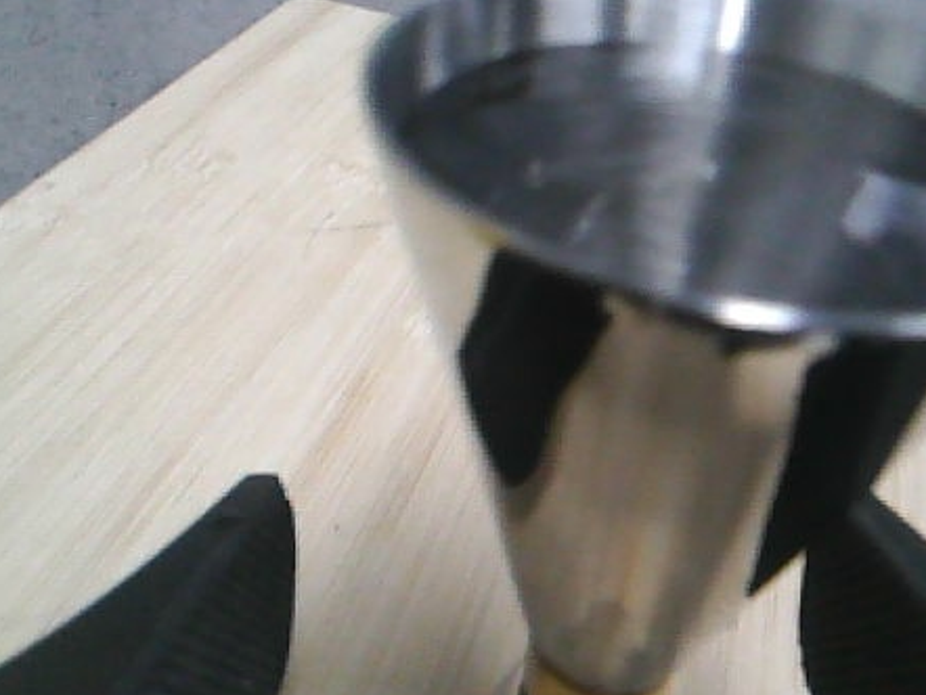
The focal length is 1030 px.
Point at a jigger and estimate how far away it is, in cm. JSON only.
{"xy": [728, 220], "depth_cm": 7.7}
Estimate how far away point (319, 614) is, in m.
0.163
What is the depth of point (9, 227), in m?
0.232
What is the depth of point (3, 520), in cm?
17.0
